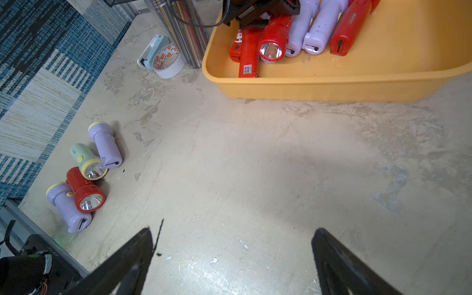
Operator: Would a line sliding down from the top of the photo reach the red flashlight at [89, 197] before the lavender flashlight at [100, 132]? Format: JSON
Robot: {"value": "no"}
Operator: Where should a robot be, right or left of the pale green flashlight at [91, 166], to pull it away from the side edge of the picture it's nearest? Format: JSON
Robot: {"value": "right"}
Operator: Does the lavender flashlight at [100, 132] lie within pixel columns width / 2 to width? Format: JSON
Robot: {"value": "no"}
